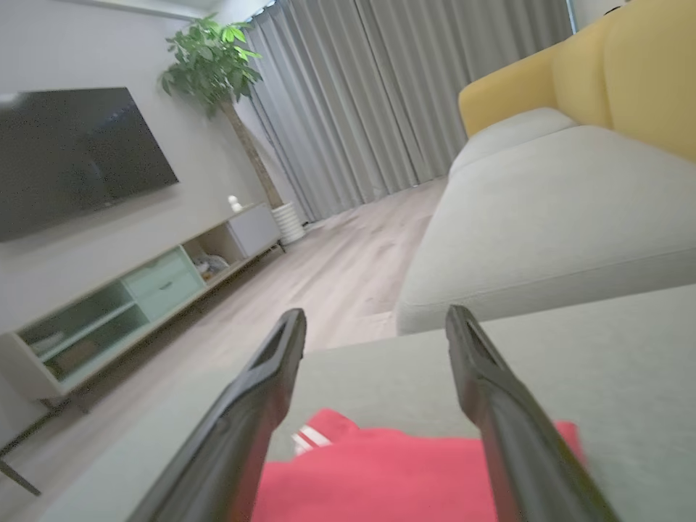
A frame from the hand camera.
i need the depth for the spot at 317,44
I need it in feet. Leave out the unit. 11.5
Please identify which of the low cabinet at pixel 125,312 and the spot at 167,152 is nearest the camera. low cabinet at pixel 125,312
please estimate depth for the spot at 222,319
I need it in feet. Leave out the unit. 7.1
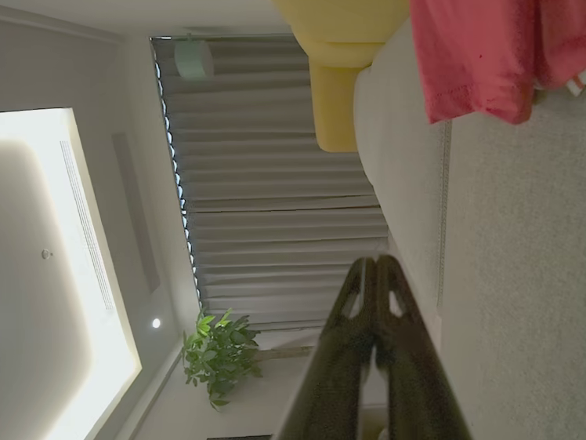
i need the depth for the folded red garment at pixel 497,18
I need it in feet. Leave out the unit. 0.5
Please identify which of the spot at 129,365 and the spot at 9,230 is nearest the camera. spot at 9,230
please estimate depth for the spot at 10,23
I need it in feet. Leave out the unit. 8.3
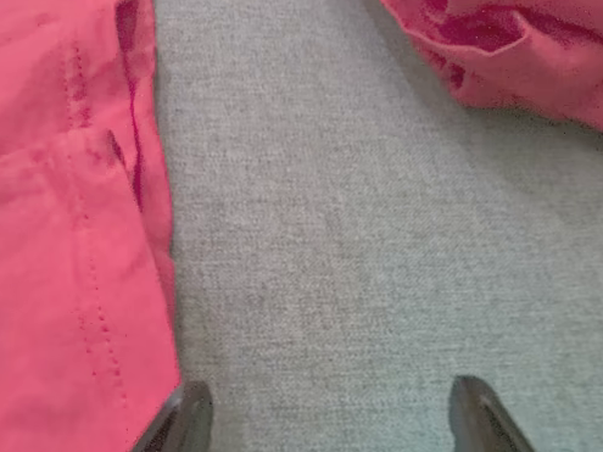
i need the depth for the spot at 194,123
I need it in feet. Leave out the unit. 0.6
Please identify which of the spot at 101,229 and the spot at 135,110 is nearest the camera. spot at 101,229
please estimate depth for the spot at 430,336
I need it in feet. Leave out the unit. 0.4
